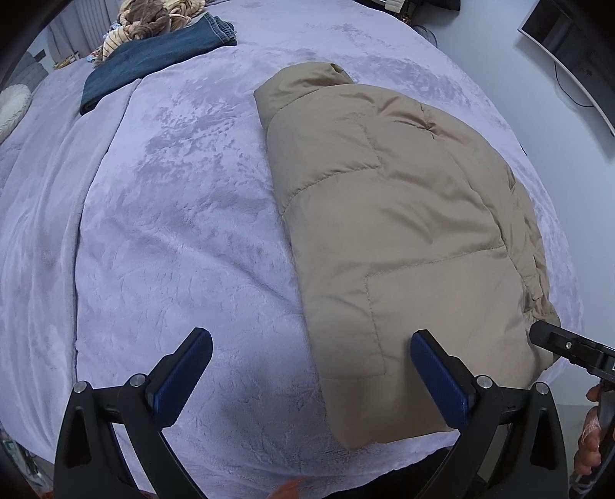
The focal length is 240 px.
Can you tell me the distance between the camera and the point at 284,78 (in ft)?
0.663

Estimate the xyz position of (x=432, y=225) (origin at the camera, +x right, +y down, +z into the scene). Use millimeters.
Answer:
(78, -23, 136)

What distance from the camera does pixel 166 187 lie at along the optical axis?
0.238m

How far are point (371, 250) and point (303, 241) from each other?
48 millimetres

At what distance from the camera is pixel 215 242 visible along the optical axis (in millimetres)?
225

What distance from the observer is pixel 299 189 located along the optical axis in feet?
0.551

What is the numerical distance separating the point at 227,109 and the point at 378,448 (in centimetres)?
45.8

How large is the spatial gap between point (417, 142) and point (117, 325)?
338 millimetres

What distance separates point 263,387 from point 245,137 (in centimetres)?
28.7

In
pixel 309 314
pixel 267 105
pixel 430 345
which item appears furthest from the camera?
pixel 267 105

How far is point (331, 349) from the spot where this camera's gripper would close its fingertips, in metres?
0.021

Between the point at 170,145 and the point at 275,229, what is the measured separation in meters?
0.206

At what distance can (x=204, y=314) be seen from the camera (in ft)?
0.674

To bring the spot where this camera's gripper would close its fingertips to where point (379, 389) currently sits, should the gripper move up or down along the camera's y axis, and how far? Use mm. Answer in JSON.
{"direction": "down", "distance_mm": 37}

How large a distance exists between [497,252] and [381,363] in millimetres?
116

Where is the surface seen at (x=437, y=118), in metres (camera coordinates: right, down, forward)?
(0.118, -0.133, 0.166)

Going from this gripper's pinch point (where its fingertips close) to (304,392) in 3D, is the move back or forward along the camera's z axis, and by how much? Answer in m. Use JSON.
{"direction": "forward", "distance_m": 0.061}

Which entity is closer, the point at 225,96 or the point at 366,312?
the point at 366,312

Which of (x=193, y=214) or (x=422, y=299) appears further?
(x=193, y=214)

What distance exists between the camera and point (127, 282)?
8.18 inches

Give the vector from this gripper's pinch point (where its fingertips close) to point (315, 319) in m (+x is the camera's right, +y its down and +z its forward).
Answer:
(0.004, 0.000, 0.013)

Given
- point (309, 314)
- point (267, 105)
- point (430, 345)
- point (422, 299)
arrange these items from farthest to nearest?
point (267, 105) → point (309, 314) → point (422, 299) → point (430, 345)

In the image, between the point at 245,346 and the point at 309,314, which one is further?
the point at 245,346

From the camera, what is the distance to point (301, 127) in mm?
175

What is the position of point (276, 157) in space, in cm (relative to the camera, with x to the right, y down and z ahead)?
(-2.9, -9.2, 19.4)

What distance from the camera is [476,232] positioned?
13.4cm

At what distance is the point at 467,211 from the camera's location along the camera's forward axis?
0.137m
